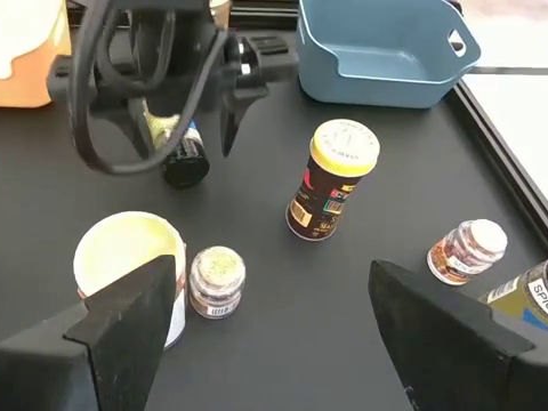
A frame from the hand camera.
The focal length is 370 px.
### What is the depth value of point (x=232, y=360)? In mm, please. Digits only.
277

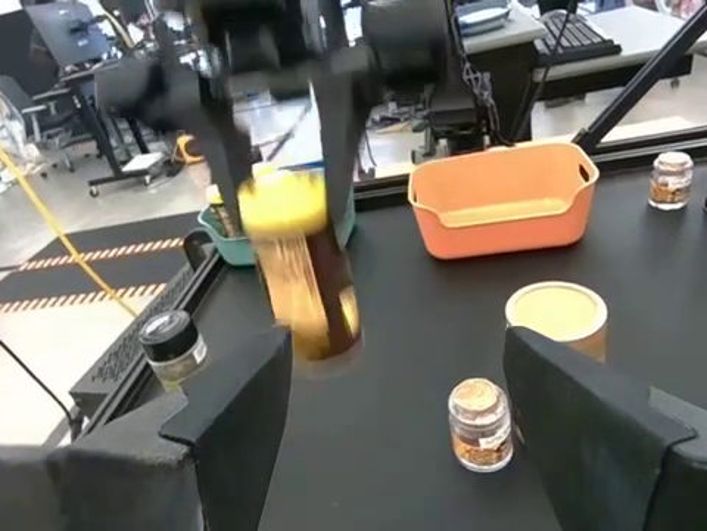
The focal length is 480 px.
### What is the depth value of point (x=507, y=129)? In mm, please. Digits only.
1057

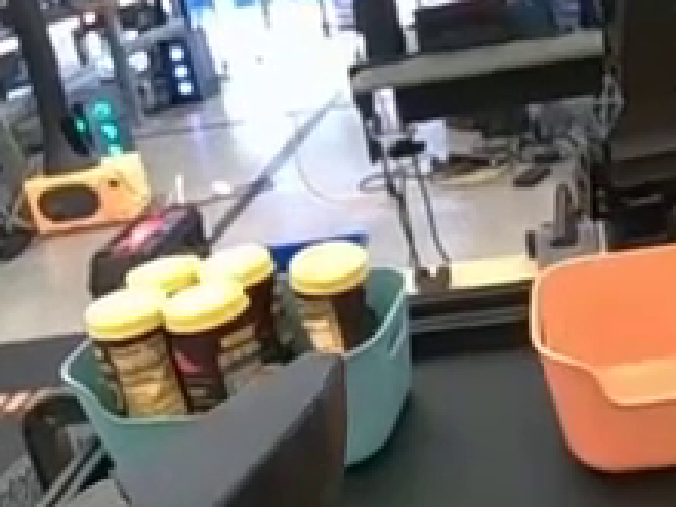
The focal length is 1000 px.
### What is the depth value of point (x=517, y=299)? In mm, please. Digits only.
761

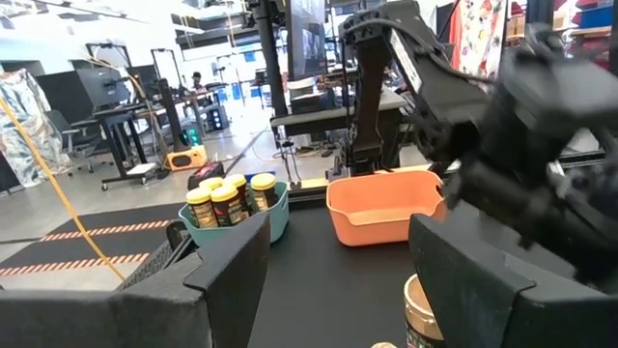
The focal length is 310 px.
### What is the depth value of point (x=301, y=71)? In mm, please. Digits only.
1053

